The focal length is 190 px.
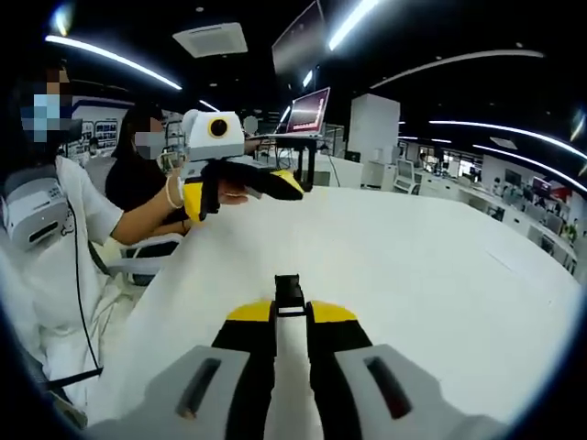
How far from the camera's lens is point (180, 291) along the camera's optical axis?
0.153 meters

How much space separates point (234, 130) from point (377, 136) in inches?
200.62

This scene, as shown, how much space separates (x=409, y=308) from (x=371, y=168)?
189.82 inches

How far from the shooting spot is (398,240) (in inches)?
12.40

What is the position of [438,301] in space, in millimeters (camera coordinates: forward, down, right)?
(163, 98, 173)

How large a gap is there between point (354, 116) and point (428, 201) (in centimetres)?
494.5

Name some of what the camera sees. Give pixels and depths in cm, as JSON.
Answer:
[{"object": "open laptop", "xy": [311, 108], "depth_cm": 84.1}, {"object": "white table", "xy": [431, 266], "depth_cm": 23.6}, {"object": "black plastic buckle", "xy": [289, 291], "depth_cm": 13.4}]

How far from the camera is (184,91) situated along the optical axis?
3.717 m

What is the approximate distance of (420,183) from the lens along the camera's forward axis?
8.436 ft

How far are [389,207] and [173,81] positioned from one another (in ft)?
17.130

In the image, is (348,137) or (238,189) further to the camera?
(348,137)

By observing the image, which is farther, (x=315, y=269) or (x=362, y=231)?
(x=362, y=231)

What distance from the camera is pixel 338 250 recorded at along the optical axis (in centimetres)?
26.6

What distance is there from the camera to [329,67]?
3.114 metres

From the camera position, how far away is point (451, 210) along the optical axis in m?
0.614

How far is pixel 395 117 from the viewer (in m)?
4.125

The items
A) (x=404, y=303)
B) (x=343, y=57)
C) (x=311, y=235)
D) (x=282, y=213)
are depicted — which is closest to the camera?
(x=404, y=303)

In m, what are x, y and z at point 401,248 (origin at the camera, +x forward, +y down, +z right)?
(0.284, 0.051, 0.182)
